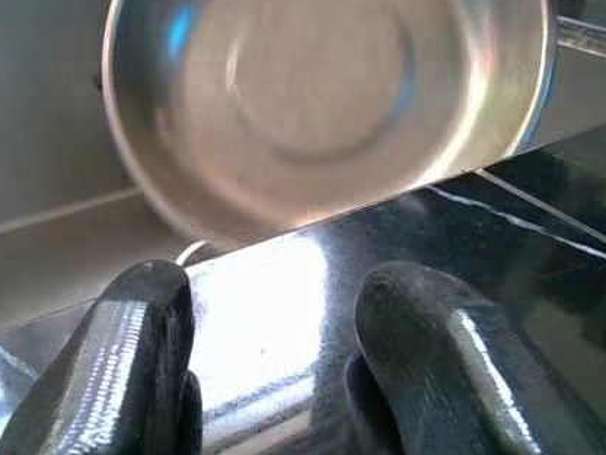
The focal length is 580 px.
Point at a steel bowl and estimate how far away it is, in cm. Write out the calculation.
Position in the image: (319, 57)
Endpoints: (104, 72), (549, 72)
Span in pixels = 549 - 104 = 445 px
Physical span ≈ 19.0 cm
Distance = focal length × physical span / span in pixels = 580 × 19.0 / 445 = 24.8 cm
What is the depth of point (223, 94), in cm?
28.3
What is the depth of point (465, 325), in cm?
7.0
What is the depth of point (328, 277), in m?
0.129
